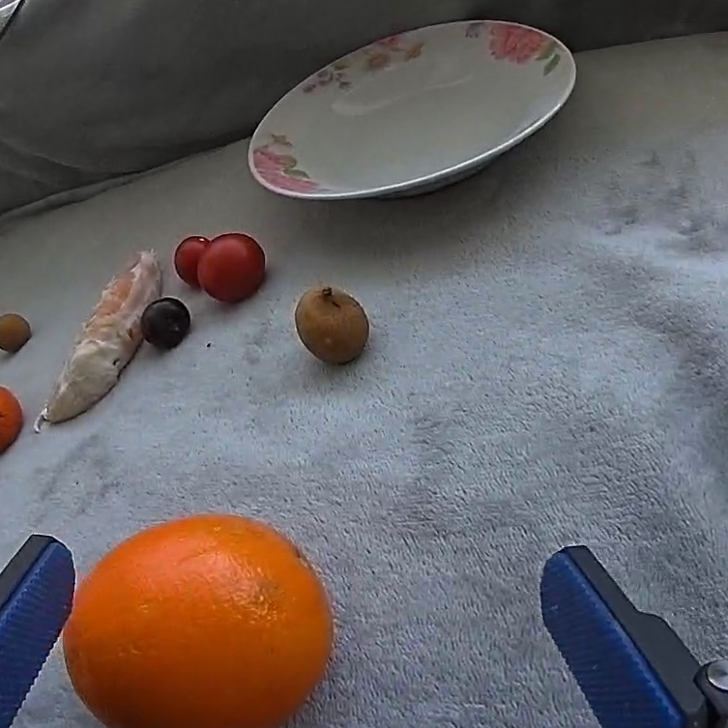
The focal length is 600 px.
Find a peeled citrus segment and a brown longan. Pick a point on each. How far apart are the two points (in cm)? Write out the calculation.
Peeled citrus segment: at (106, 341), depth ≈ 28.2 cm
Brown longan: at (332, 324), depth ≈ 21.6 cm
Offset in the image plane ≈ 10.7 cm
Depth offset = 28.2 − 21.6 = 6.6 cm
Distance = √(offset in the image plane² + depth offset²) = √(10.7² + 6.6²) = 12.6 cm
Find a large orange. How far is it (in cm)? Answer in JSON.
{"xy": [198, 633], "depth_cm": 12.3}
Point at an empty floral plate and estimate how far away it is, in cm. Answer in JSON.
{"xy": [414, 109], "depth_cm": 31.1}
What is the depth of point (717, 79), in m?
0.229
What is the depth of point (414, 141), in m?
0.295
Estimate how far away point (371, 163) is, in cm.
29.6
